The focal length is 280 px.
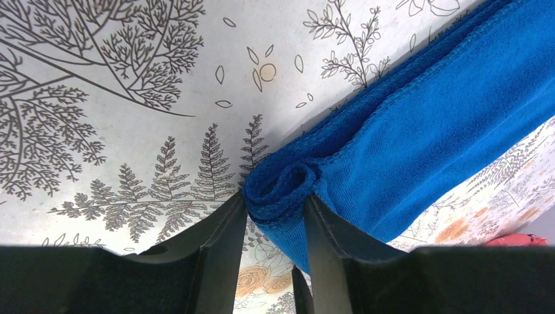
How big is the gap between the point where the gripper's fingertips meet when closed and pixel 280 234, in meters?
0.022

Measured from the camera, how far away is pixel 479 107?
0.562ft

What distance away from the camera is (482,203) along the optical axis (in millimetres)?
351

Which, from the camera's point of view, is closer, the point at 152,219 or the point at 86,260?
the point at 86,260

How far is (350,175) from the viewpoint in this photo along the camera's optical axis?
15.9cm

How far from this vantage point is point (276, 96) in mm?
121

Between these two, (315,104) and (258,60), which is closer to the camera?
(258,60)

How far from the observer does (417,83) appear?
140 millimetres

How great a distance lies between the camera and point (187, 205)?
13.6 cm

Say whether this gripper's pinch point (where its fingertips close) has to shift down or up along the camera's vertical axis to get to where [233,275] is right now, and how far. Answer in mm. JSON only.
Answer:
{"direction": "down", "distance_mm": 25}

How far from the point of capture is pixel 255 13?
96 millimetres

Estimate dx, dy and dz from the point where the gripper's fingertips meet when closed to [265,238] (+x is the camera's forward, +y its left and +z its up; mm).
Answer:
(35, 6, -32)

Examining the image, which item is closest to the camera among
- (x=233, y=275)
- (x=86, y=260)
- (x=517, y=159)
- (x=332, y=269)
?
(x=86, y=260)

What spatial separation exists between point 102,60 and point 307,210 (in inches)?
3.52

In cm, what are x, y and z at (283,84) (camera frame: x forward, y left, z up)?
(11.8, -0.2, 3.2)

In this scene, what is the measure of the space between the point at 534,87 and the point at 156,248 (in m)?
0.229

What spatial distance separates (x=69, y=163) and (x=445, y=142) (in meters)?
0.196

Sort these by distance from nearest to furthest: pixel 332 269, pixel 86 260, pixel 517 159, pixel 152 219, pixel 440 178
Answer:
pixel 86 260, pixel 332 269, pixel 152 219, pixel 440 178, pixel 517 159

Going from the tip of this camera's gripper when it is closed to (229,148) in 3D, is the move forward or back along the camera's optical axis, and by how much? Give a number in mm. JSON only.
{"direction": "back", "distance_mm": 22}

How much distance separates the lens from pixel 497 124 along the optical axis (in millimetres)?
180

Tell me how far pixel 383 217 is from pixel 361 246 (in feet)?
0.433

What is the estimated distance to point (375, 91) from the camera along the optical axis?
13.7 centimetres

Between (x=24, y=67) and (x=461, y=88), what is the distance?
19.2cm

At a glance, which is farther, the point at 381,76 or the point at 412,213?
the point at 412,213

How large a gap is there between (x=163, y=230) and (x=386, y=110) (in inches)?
5.01

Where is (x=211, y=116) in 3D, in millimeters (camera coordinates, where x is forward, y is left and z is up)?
(113, 27, 17)

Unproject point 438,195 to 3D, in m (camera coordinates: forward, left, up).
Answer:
(0.226, -0.129, -0.029)
